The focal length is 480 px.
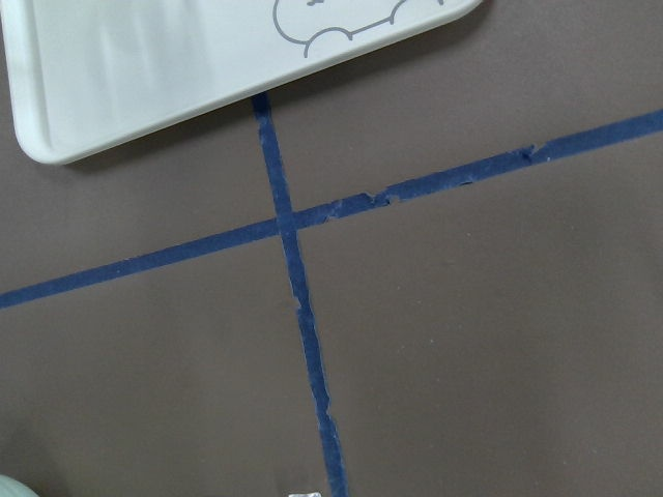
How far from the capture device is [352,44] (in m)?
0.260

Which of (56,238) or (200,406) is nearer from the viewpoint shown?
(200,406)

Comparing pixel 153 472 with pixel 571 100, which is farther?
pixel 153 472

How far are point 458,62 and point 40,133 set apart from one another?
0.873ft

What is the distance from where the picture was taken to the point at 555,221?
229mm

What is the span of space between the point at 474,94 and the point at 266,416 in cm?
20.3

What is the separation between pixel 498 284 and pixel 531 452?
80 millimetres

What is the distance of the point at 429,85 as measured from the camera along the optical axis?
251 millimetres

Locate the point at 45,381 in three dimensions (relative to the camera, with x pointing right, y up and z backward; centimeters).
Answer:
(-18.5, -8.6, -30.6)

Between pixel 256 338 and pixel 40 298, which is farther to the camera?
pixel 40 298

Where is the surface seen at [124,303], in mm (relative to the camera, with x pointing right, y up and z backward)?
(-128, -35, -294)

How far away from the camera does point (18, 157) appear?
1.073 ft

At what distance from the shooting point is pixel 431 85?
25.1 cm

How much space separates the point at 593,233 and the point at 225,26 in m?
0.233

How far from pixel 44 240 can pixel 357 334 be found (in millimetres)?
219

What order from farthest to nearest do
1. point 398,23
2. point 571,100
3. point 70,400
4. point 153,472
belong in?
point 70,400 → point 153,472 → point 398,23 → point 571,100

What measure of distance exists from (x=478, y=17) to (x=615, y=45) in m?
0.067

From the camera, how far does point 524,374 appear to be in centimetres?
22.8

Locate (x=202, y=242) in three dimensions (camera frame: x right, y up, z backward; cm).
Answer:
(-7.7, 0.2, -28.2)

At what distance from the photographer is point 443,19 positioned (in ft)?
0.796

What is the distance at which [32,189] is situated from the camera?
32.1 centimetres

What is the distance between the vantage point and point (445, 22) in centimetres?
24.4

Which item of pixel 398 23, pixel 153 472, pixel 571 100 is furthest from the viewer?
pixel 153 472
